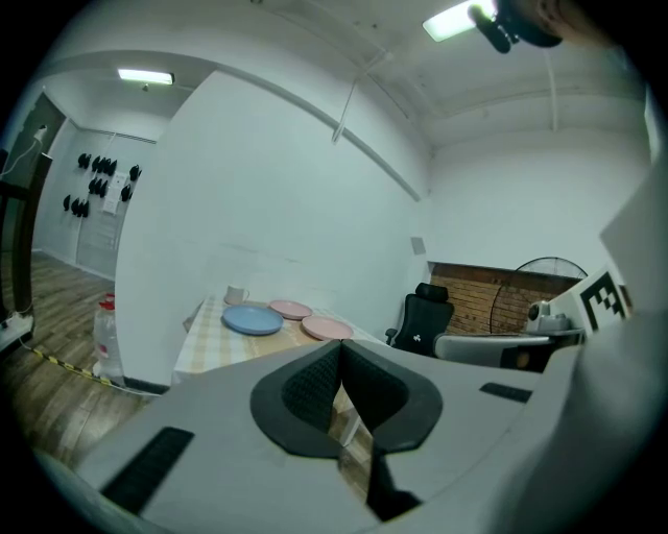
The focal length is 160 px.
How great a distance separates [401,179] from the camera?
1.50 m

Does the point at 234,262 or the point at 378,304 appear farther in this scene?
the point at 378,304

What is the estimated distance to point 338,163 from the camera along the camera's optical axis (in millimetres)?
1082

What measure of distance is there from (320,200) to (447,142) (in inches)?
91.77

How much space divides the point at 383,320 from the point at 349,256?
0.84 meters

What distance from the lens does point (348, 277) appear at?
1231mm

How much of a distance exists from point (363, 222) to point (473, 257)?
3.952 ft

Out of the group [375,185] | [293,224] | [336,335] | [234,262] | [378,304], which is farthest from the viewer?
[378,304]

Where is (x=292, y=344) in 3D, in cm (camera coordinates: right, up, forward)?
(-16.2, -28.6, 51.9)

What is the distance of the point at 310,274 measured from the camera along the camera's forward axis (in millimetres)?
1042

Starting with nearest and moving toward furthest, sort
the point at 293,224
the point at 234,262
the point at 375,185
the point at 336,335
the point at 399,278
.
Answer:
1. the point at 336,335
2. the point at 234,262
3. the point at 293,224
4. the point at 375,185
5. the point at 399,278

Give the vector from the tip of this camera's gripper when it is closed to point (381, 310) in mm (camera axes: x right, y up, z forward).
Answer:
(431, -399, 1409)

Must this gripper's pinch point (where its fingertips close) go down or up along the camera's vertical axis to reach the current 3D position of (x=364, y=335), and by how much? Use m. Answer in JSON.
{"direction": "down", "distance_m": 0.319}

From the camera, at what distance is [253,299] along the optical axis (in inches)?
33.06

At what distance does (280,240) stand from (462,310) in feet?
6.05

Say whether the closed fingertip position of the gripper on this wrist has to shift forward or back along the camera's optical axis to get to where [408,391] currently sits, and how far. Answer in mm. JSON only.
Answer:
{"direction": "back", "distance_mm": 63}

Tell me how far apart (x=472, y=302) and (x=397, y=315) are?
83.3 centimetres

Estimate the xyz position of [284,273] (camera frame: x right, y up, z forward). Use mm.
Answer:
(-329, -51, 939)

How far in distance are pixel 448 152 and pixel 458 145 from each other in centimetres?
20.1

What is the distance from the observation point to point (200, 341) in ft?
1.13

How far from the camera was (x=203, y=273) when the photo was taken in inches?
26.58

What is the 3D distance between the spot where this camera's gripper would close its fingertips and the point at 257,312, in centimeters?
69.2

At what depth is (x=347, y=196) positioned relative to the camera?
3.787 feet

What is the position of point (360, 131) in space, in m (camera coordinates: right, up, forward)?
(0.199, 1.172, 1.125)

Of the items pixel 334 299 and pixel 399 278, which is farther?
pixel 399 278

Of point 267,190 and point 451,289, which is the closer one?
point 267,190

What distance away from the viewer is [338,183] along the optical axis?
1.10m
